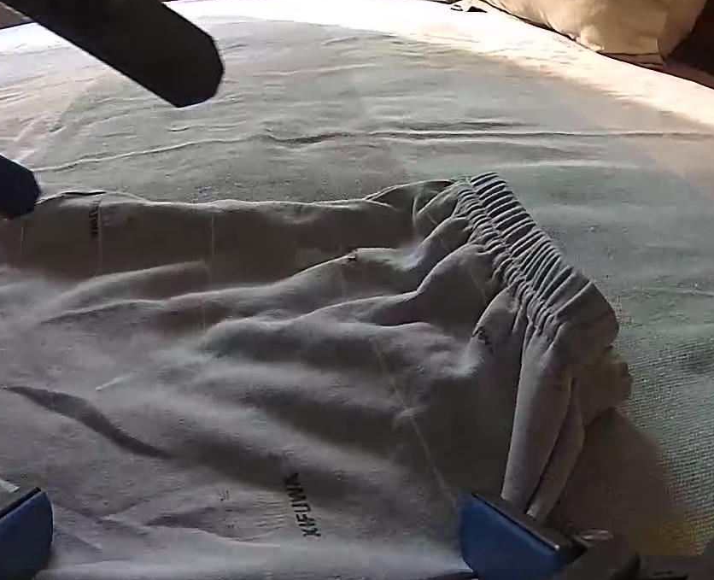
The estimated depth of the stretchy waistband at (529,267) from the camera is 20 cm.
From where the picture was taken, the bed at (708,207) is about 32 cm away.
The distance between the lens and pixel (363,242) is 26 cm.
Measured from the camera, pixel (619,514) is 15 cm away.
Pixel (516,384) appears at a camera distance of 17 cm.
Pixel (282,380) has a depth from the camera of 19 cm.
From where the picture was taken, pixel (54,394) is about 18 cm away.
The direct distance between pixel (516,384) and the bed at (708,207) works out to 23 cm.
